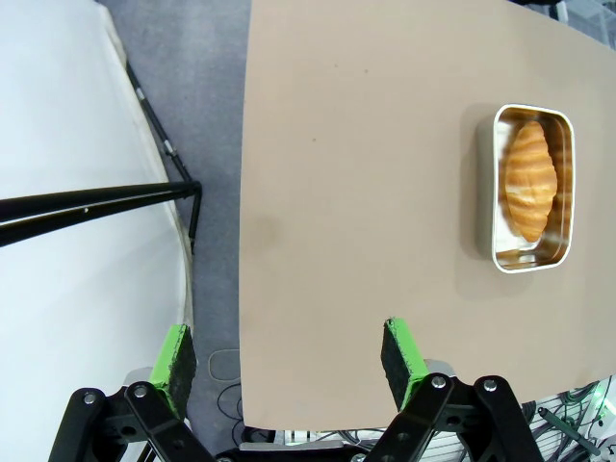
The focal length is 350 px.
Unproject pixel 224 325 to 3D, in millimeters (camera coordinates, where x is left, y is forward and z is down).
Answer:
(325, 1312, 351)

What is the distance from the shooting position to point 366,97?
1.159 feet

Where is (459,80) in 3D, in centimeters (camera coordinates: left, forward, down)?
(-17.6, 35.2, -18.1)

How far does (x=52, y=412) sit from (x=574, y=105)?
1.002 meters

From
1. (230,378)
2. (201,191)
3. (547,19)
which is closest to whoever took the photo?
(547,19)

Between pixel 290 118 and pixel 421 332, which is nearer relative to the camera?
pixel 290 118

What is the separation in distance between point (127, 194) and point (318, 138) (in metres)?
0.425

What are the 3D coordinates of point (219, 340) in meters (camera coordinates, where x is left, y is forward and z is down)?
(0.351, 1.326, 0.416)

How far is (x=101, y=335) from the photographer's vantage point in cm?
68.9

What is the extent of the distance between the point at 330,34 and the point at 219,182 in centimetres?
91.9

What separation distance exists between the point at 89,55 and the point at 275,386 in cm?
109.3

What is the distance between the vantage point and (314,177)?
1.209ft

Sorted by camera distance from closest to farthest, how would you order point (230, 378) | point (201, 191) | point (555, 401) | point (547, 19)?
point (547, 19) → point (555, 401) → point (201, 191) → point (230, 378)

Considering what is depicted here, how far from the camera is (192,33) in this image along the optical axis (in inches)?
41.89

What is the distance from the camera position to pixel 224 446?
1463mm

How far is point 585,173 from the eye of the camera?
0.381m

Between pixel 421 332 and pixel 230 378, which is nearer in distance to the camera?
pixel 421 332

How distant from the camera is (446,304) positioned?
0.407 metres

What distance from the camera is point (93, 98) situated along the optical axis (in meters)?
0.849

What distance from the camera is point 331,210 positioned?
1.236ft

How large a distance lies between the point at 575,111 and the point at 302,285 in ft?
1.455

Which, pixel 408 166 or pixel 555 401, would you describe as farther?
pixel 555 401

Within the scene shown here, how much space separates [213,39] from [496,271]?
115.6 cm
